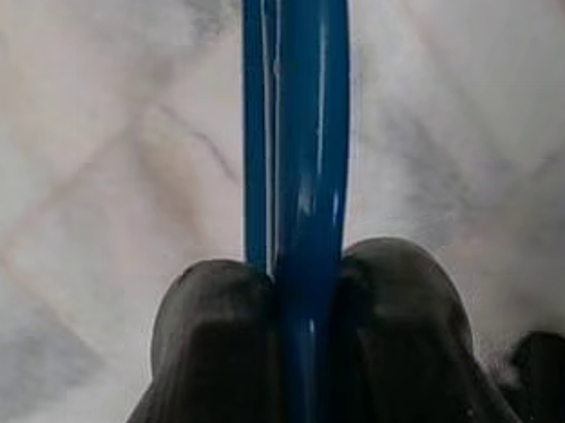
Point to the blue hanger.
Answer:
(296, 28)

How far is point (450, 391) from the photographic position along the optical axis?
0.212 ft

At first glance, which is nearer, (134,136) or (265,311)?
(265,311)

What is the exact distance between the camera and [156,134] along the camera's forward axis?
0.655 metres

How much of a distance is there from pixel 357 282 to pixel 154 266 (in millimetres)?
587

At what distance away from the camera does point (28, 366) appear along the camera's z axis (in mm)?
642

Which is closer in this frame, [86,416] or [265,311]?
[265,311]

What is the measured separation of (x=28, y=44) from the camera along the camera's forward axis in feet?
2.121

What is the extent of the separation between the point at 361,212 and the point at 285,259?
59.0 cm

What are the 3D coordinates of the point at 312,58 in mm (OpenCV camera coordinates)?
(3, -16, 81)

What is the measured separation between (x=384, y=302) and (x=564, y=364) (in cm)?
64.0

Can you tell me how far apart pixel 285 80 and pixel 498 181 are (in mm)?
629

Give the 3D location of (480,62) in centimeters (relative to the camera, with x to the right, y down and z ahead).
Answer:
(17.8, -13.4, 68.0)

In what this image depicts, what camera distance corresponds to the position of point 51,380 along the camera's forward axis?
2.112ft

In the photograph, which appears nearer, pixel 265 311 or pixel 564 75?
pixel 265 311

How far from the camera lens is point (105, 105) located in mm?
651

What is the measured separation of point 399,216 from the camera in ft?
2.201

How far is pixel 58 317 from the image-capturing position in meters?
0.645
